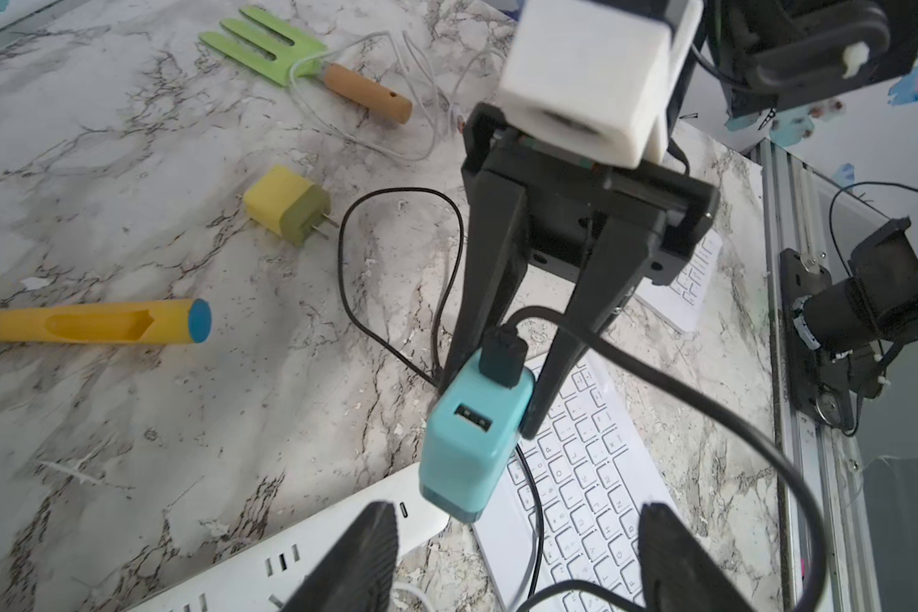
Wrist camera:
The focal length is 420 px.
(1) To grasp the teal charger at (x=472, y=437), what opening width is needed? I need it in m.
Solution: 0.028 m.
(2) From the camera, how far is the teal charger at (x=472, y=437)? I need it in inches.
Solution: 5.1 in.
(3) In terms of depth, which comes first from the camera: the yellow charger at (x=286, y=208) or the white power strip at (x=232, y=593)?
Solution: The white power strip.
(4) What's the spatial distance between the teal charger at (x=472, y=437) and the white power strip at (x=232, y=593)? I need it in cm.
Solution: 18.0 cm.
